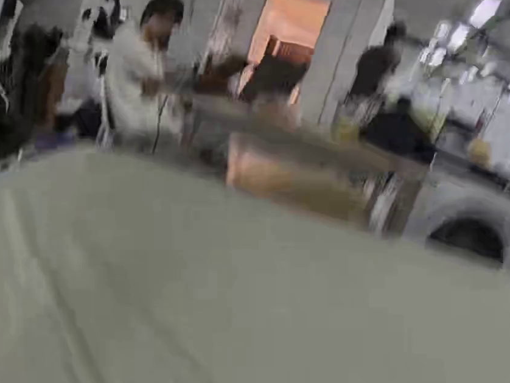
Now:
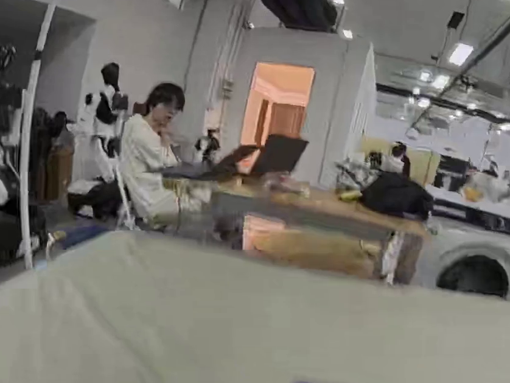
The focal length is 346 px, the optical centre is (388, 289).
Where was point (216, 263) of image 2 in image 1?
[188, 189]
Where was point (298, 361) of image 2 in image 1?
[251, 309]
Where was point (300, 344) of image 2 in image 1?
[258, 288]
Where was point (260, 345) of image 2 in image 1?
[208, 284]
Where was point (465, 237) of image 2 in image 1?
[465, 194]
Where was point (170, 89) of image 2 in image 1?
[168, 1]
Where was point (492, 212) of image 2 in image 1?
[496, 174]
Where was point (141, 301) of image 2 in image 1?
[85, 221]
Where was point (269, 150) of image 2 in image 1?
[265, 69]
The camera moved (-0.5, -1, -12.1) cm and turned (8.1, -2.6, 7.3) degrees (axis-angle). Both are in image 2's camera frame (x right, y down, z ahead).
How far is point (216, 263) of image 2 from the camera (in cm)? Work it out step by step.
Same point in image 1: (188, 189)
Lens distortion: too large to triangulate
Depth by eye ≈ 90.3 cm
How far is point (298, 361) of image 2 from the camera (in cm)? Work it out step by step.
Same point in image 1: (251, 309)
Lens distortion: too large to triangulate
Depth by eye ≈ 57.6 cm
